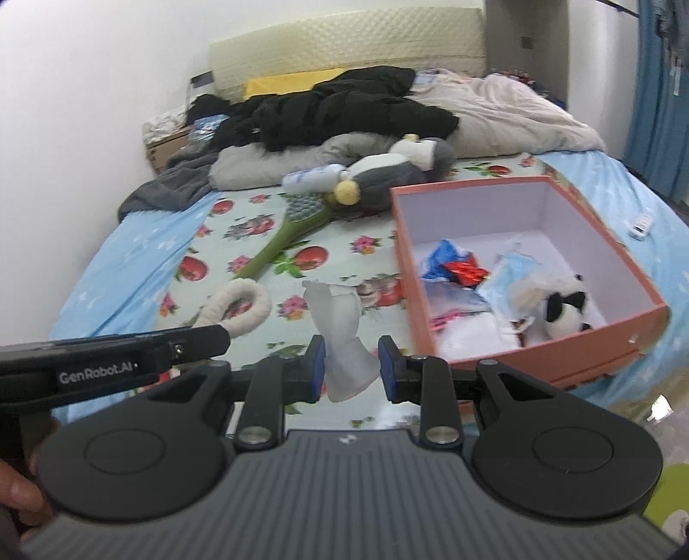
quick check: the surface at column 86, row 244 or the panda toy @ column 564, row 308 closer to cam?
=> the panda toy @ column 564, row 308
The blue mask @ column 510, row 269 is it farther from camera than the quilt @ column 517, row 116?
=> no
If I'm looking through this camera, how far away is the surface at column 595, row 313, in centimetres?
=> about 38.3 centimetres
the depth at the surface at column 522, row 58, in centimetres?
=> about 166.1 centimetres
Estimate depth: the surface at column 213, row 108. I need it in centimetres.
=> about 173.6 centimetres
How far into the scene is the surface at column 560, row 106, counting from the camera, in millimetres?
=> about 1518 millimetres
